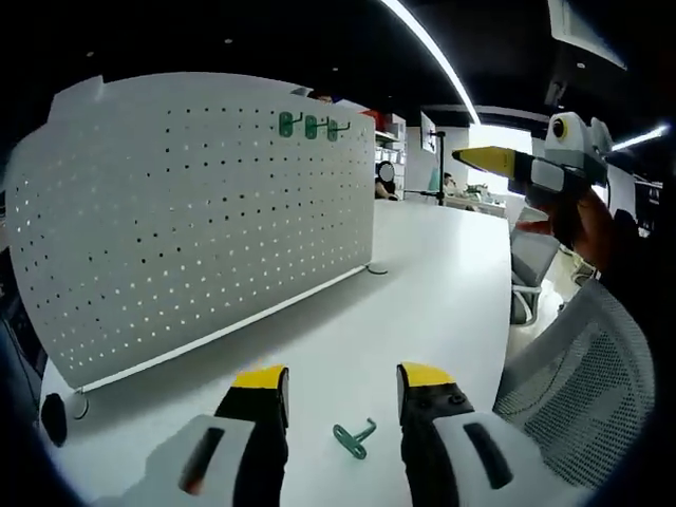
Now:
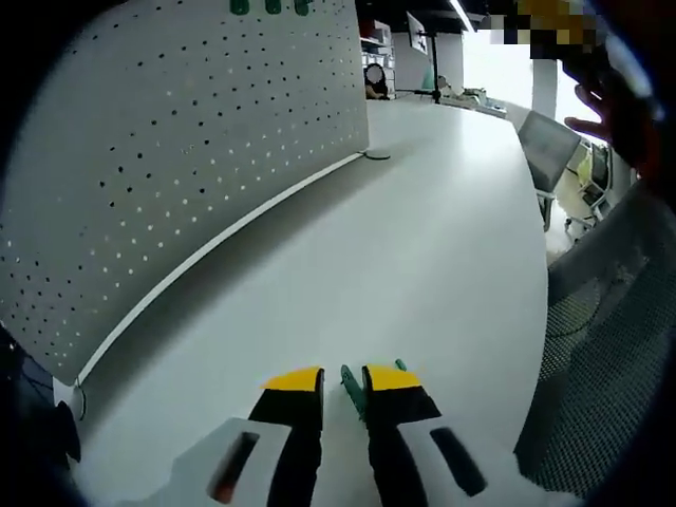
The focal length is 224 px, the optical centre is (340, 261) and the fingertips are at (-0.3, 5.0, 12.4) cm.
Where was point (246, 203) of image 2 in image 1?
[256, 305]
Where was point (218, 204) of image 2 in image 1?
[233, 302]
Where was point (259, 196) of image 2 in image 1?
[267, 302]
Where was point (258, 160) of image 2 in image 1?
[269, 272]
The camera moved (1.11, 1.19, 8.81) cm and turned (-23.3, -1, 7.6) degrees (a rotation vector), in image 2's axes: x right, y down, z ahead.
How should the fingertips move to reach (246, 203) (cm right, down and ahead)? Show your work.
In image 1: (256, 305)
Lens distortion: too large to triangulate
Depth by eye ≈ 27.7 cm
Right of the camera ≈ -12.7 cm
Down from the camera ≈ -7.9 cm
Offset = (right, down, depth) - fingertips = (-12.7, -7.9, 27.7) - (-0.3, 5.0, 12.4) = (-12.4, -12.9, 15.3) cm
Between the fingers? no
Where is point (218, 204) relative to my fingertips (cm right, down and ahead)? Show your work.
In image 1: (233, 302)
Lens distortion: too large to triangulate
Depth by eye ≈ 24.2 cm
Right of the camera ≈ -15.2 cm
Down from the camera ≈ -7.1 cm
Offset = (right, down, depth) - fingertips = (-15.2, -7.1, 24.2) - (-0.3, 5.0, 12.4) = (-14.9, -12.1, 11.8) cm
Between the fingers? no
